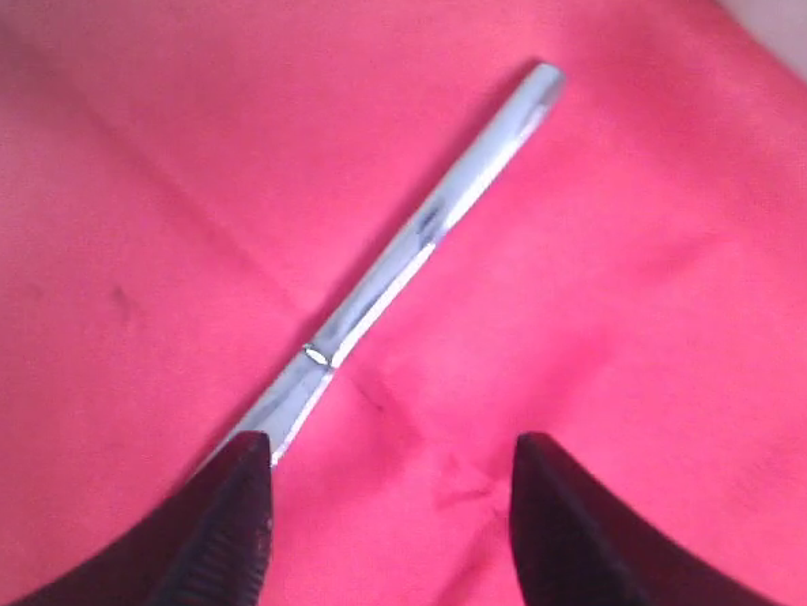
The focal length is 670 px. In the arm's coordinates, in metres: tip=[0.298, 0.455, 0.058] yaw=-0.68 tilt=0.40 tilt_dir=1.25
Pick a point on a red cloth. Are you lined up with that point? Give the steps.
Red cloth: at (188, 168)
Spot straight below the gripper: (426, 422)
Gap right in the picture ≈ -0.073 m
Gap up in the picture ≈ 0.072 m
Picture right, in the arm's axes = (cos(yaw), sin(yaw)) = (cos(-0.68), sin(-0.68)) = (0.778, -0.629)
Picture up, in the arm's axes = (-sin(yaw), cos(yaw)) = (0.629, 0.778)
Move = gap right × picture right + gap up × picture up = -0.073 × (0.778, -0.629) + 0.072 × (0.629, 0.778) = (-0.012, 0.102) m
Goal = tip + move = (0.298, 0.455) + (-0.012, 0.102) = (0.286, 0.557) m
Distance to move = √((-0.012)² + 0.102²) = 0.103 m
Lined up (within 0.02 m)? 0.103 ≥ 0.02, so no
